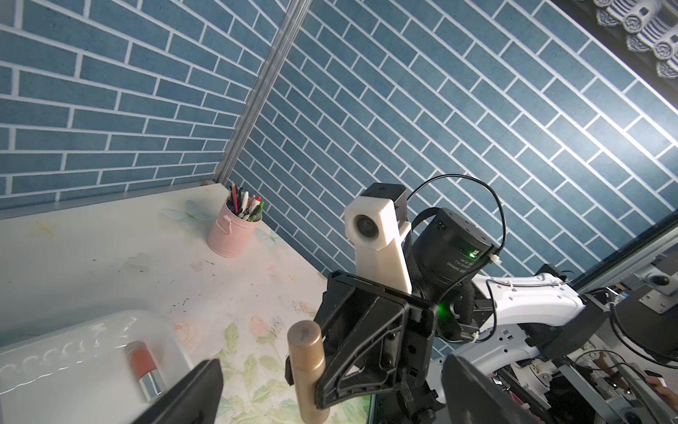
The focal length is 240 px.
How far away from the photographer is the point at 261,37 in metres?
0.619

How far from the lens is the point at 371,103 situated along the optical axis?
2.162 feet

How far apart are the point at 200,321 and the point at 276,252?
0.994ft

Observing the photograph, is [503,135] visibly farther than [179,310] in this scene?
Yes

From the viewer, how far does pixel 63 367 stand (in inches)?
11.57

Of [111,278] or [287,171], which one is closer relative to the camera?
[111,278]

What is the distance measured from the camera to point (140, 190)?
591 mm

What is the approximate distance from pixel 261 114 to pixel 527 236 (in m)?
0.839

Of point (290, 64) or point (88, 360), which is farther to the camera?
point (290, 64)

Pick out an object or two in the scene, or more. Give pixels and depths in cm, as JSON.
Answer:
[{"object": "gold lipstick", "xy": [306, 366], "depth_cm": 13.2}]

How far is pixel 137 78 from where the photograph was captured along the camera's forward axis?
433 millimetres

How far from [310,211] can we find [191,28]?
49.9cm

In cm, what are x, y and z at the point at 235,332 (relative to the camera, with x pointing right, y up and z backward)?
(-18.7, -19.3, -46.3)

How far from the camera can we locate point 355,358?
0.155 m

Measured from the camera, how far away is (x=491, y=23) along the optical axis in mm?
543

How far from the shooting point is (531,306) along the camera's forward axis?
0.326 metres

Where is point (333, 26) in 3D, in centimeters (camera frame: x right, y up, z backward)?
(0.6, 50.4, -63.7)

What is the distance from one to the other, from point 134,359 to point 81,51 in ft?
1.398
